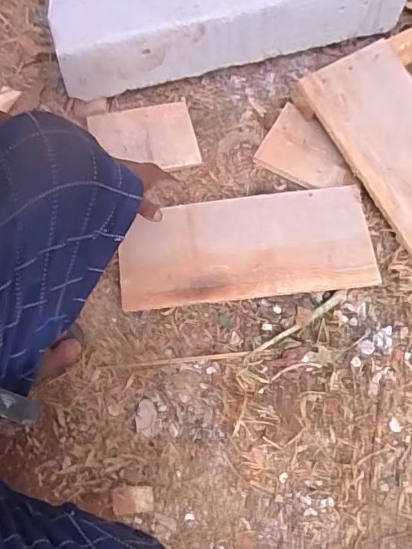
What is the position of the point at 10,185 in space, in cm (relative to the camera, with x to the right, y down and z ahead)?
(-15.4, -6.7, 37.6)

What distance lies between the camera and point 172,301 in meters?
0.746

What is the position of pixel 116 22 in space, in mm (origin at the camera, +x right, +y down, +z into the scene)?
(-159, -426, 896)

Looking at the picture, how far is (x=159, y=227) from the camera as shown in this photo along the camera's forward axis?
2.617 ft

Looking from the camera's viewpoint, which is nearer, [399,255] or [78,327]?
[78,327]

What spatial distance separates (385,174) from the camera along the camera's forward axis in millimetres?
857

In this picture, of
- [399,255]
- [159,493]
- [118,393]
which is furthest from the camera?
[399,255]

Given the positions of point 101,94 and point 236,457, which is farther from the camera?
point 101,94

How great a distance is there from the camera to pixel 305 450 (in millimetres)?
673

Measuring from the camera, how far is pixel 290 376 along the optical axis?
72.2cm

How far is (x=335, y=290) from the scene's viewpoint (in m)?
0.772

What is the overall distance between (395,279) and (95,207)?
0.572 metres

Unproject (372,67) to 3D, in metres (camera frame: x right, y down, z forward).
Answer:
(0.283, -0.347, 0.920)

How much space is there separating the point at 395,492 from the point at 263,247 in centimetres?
41.4

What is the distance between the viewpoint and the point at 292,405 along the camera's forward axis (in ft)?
2.314

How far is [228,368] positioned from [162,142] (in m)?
0.441

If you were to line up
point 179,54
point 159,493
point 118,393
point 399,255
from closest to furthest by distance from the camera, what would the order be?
point 159,493
point 118,393
point 399,255
point 179,54

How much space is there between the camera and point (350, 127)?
0.873 meters

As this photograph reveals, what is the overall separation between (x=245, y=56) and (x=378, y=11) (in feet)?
0.790

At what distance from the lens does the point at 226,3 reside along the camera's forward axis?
90.0 cm

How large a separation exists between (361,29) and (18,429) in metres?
0.935

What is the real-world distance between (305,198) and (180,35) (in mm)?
358
